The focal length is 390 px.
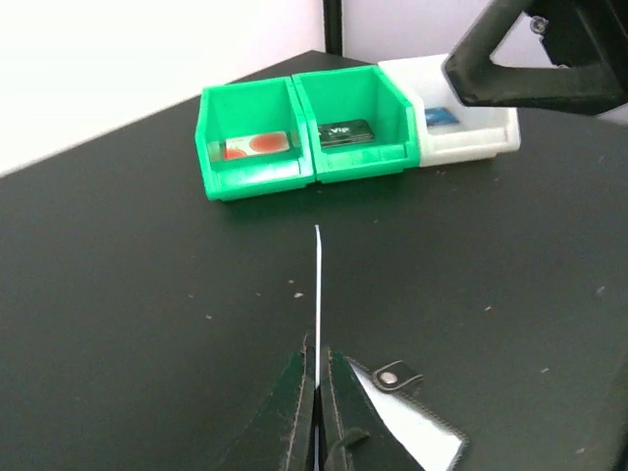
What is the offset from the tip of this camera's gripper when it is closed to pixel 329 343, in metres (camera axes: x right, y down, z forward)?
(0.011, 0.049, 0.206)

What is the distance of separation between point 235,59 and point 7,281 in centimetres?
54.8

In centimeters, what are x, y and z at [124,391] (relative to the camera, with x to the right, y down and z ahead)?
(-14.2, 11.3, 28.4)

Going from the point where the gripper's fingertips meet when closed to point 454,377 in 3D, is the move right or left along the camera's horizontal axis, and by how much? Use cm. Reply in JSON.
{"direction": "right", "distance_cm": 10.0}

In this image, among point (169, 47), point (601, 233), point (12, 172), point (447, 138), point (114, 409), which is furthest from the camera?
point (169, 47)

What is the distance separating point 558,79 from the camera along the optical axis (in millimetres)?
170

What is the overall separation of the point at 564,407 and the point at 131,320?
13.29 inches

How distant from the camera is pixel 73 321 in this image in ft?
1.10

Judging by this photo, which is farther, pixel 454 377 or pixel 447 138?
pixel 447 138

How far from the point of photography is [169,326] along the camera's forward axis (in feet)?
1.06

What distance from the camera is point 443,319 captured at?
31.1 centimetres

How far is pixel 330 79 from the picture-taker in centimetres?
52.6

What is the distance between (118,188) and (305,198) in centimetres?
24.5

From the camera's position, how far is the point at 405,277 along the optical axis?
1.137 ft

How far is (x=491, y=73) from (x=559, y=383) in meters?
0.22

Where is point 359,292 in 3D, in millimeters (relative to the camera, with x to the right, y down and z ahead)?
(39, 47, 337)

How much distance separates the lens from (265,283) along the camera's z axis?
0.35 m

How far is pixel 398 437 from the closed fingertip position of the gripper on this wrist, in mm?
168

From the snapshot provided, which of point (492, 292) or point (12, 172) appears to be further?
point (12, 172)

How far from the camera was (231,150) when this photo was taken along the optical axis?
0.53m

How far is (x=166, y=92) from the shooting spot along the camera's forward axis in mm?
668

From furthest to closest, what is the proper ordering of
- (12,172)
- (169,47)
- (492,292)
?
1. (169,47)
2. (12,172)
3. (492,292)

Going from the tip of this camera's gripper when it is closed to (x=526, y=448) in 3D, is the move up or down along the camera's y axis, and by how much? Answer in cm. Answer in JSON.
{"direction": "down", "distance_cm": 9.8}

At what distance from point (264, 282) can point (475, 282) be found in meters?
0.19

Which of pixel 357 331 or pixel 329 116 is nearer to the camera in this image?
pixel 357 331

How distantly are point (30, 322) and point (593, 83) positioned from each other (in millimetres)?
435

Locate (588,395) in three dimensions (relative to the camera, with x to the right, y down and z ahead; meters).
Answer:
(0.186, 0.107, 0.259)
